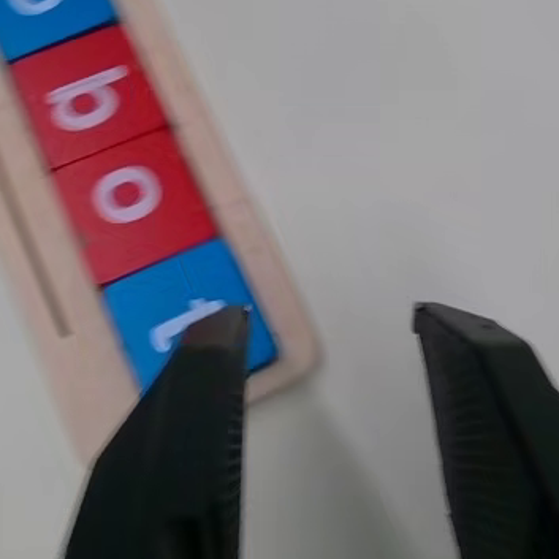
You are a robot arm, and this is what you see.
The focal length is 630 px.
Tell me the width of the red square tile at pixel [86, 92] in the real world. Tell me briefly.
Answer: It measures about 0.032 m.
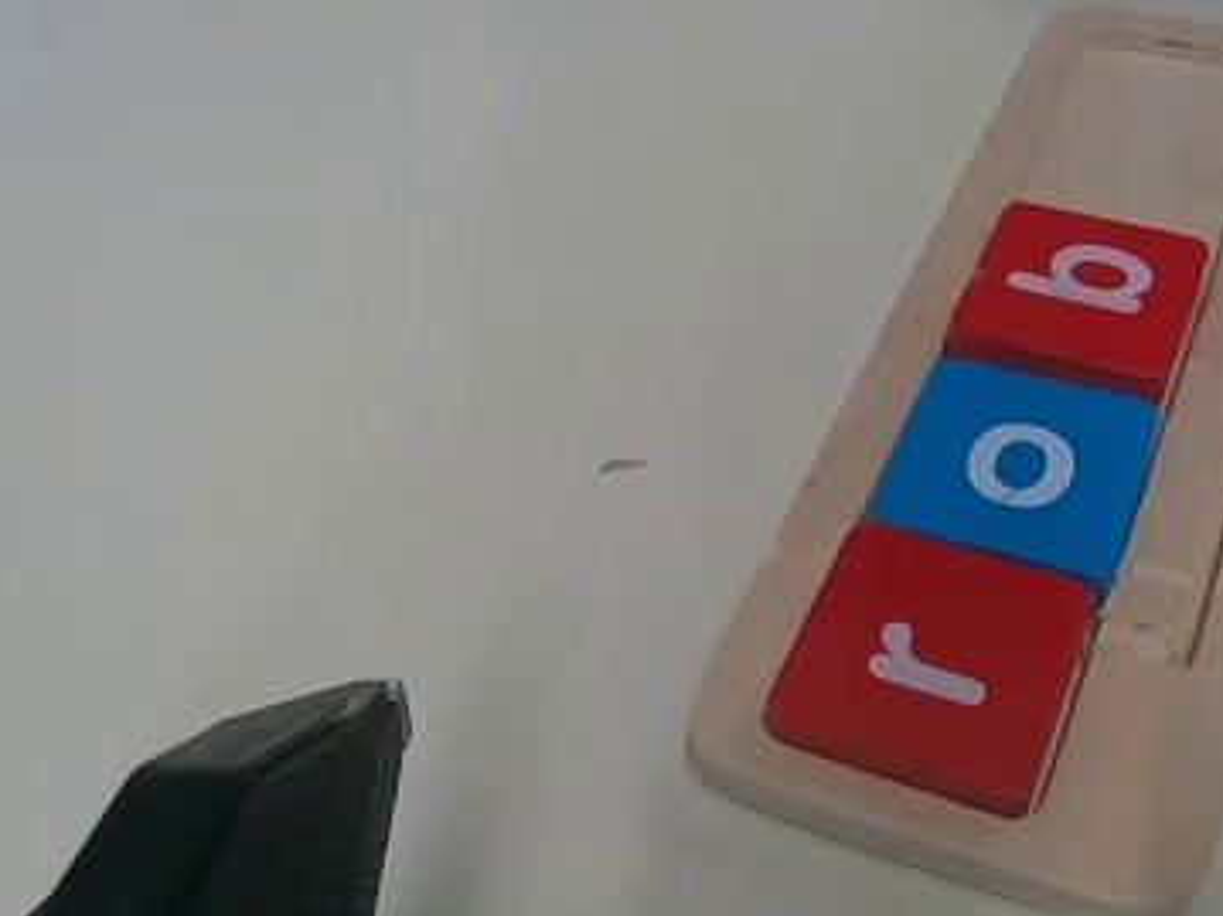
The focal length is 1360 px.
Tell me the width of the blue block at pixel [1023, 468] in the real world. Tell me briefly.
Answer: It measures about 0.031 m.
